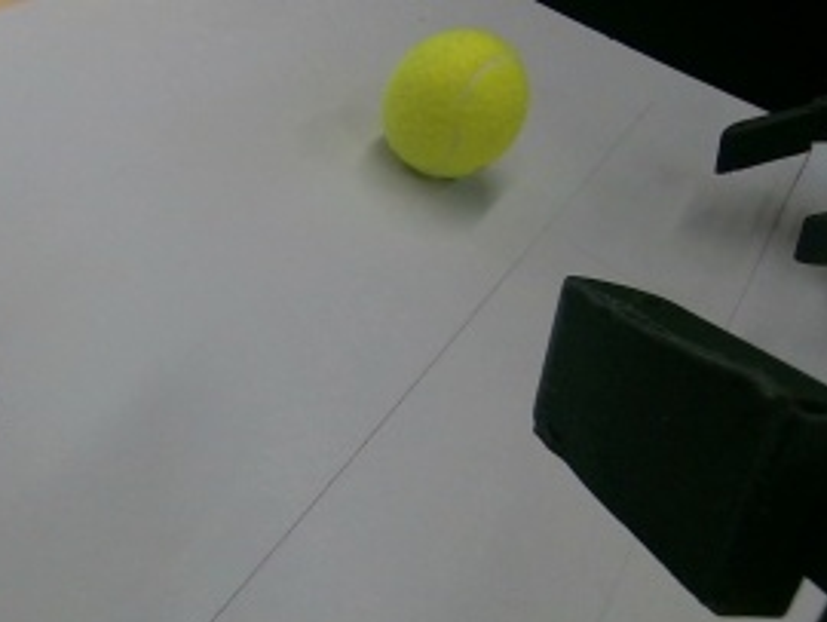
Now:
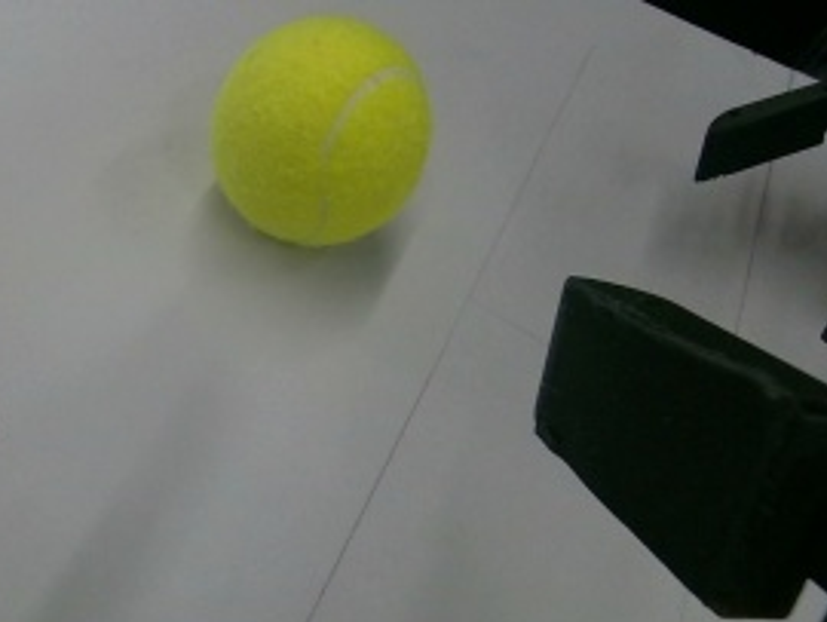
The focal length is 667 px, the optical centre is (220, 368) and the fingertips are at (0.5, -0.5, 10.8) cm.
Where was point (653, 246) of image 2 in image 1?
[684, 227]
